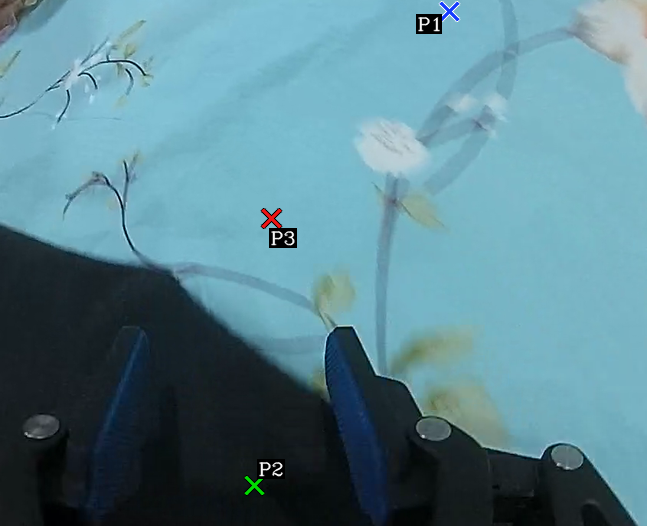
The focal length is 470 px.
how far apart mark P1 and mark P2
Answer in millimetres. Looks like 228mm.
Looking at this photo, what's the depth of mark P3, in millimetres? Depth: 198mm.
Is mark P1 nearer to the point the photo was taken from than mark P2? No
